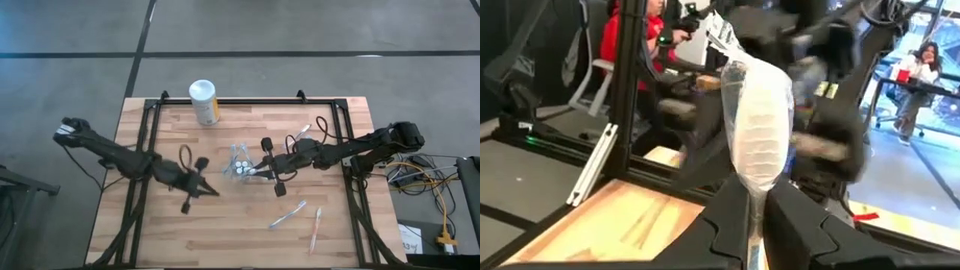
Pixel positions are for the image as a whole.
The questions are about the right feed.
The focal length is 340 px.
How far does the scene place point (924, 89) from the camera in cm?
358.0

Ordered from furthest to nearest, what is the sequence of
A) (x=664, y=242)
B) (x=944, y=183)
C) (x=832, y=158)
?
(x=944, y=183)
(x=664, y=242)
(x=832, y=158)

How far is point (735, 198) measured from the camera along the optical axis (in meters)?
0.085

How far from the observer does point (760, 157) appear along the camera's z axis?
3.62 inches

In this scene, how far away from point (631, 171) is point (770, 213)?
589 mm

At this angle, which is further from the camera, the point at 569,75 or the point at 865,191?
the point at 865,191

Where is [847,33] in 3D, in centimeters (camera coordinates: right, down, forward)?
(12.0, -9.5, 31.5)

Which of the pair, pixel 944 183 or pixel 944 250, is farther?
pixel 944 183

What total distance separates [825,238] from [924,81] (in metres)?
4.121

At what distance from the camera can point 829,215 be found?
0.245 feet

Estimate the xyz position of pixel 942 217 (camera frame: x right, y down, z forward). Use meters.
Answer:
(1.604, 0.593, 2.393)

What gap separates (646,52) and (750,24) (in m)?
0.361

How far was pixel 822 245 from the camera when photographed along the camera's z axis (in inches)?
2.43

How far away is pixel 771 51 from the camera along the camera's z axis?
0.242m

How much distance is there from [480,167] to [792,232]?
2451 millimetres

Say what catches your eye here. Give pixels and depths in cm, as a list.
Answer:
- wrapped toothbrush (755,125): 9.1 cm

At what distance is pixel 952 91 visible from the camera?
3618 millimetres

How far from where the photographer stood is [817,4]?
0.888 feet
